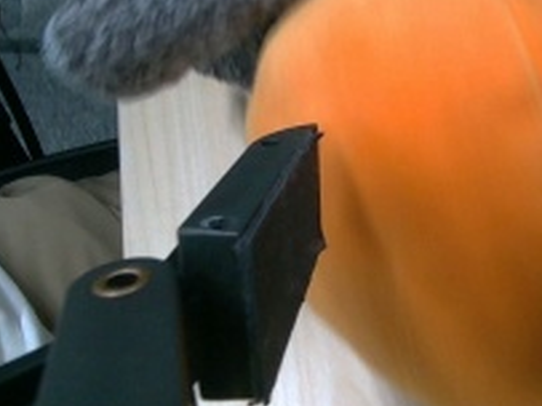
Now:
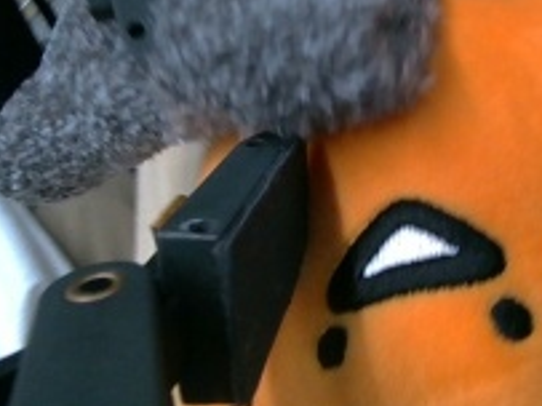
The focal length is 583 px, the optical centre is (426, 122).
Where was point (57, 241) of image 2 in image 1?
[0, 262]
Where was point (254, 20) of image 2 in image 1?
moved
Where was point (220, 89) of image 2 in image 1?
moved
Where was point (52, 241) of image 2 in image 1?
out of view
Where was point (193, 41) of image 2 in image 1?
moved
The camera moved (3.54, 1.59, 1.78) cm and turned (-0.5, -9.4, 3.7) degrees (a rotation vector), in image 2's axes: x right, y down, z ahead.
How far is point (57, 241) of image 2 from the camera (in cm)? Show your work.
In image 1: (0, 262)
Lens distortion: too large to triangulate
Estimated depth ≈ 30.6 cm
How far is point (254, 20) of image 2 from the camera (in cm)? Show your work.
In image 1: it moved, so can't triangulate
Estimated depth ≈ 10.0 cm
